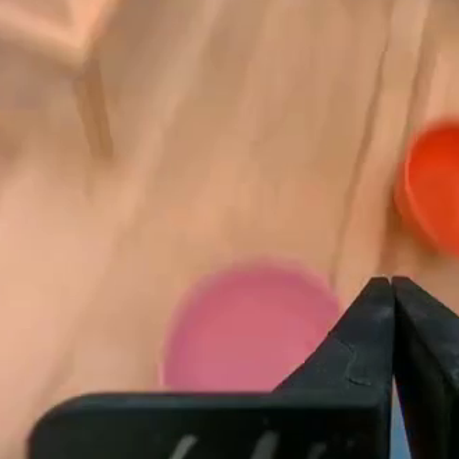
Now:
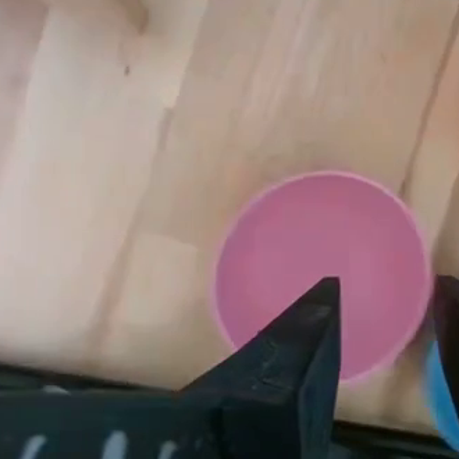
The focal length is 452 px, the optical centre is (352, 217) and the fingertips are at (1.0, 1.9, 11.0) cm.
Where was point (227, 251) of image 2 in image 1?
[177, 338]
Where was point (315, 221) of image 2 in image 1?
[255, 311]
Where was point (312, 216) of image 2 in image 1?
[253, 306]
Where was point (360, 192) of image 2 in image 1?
[295, 277]
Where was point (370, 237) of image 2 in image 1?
[306, 322]
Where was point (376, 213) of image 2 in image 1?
[309, 297]
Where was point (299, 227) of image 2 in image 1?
[242, 317]
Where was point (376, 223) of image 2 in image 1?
[310, 307]
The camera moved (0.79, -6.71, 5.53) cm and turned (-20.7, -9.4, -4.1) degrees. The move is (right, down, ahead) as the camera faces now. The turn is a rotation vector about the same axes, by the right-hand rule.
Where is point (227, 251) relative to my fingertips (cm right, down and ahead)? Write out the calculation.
In image 1: (177, 338)
Lens distortion: small
Without the rotation = (177, 338) rotated by (20.7, 9.4, 4.1) degrees = (260, 161)
Shift in y = 161 - 251 = -90 px
Pixels from centre = 161 - 217 = -56 px
Depth = (focal length * move down - pixels from centre * move ahead) / shift = (452 * (-6.71) - (-56) * 5.53) / (-90) = (-3032.92 - (-309.68)) / (-90) = -2723.24 / (-90) = 30.3 cm
Right of the camera = (x - centre x) * depth / focal length = (227 - 352) * 30.3 / 452 = -8.4 cm
Down from the camera = (y - centre y) * depth / focal length = (251 - 217) * 30.3 / 452 = 2.3 cm
From the fingertips = (right, down, depth) - fingertips = (-8.4, 2.3, 30.3) - (1.0, 1.9, 11.0) = (-9.4, 0.4, 19.3) cm
Between the fingers? no
